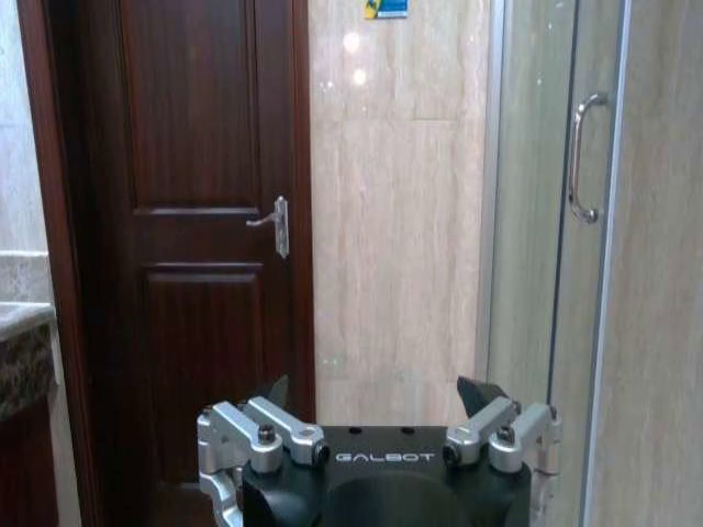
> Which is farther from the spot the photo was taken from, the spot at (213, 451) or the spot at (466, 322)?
spot at (466, 322)
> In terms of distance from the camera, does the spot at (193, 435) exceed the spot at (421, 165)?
Yes
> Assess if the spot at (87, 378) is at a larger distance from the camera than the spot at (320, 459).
Yes
